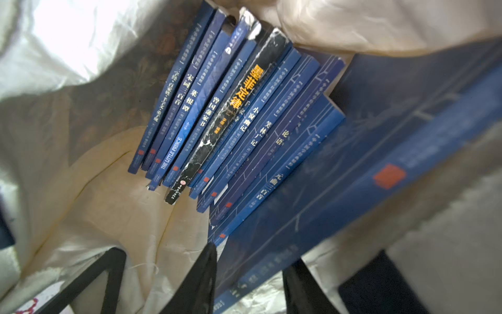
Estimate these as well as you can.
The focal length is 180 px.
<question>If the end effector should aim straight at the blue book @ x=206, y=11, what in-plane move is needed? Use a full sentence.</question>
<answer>You point straight at the blue book @ x=206, y=11 after moving 32 millimeters to the left and 117 millimeters up.</answer>
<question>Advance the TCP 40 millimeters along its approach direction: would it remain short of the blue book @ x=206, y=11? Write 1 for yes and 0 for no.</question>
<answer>1</answer>
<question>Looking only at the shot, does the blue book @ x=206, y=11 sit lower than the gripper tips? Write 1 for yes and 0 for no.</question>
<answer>0.</answer>
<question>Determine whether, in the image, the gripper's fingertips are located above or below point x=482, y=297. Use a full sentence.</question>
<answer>The gripper's fingertips appear above point x=482, y=297 in the image.</answer>
